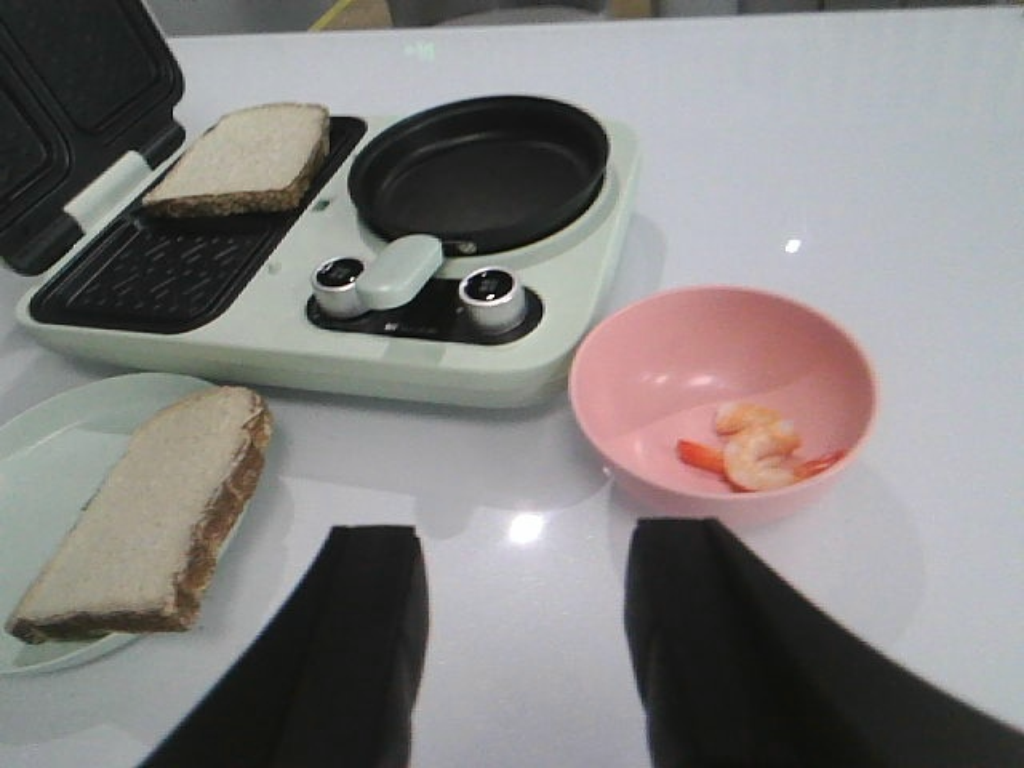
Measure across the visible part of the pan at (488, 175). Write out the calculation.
Real span ≈ 15.7 cm
Edges: (354, 201), (608, 150)
Apparent span = √((608 − 354)² + (201 − 150)²) = 259 px
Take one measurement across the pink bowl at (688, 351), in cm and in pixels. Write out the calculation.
Real span ≈ 13.0 cm
Edges: (572, 403), (876, 403)
Apparent span = 876 − 572 = 304 px
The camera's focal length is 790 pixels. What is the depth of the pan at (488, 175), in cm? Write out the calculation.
Distance = focal length × real span / apparent span = 790 × 15.7 / 259 = 47.9 cm
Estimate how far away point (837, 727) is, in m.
0.072
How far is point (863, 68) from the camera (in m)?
0.658
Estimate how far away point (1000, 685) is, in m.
0.300
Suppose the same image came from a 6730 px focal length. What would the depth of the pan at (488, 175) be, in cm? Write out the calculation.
Distance = focal length × real span / apparent span = 6730 × 15.7 / 259 = 408.0 cm
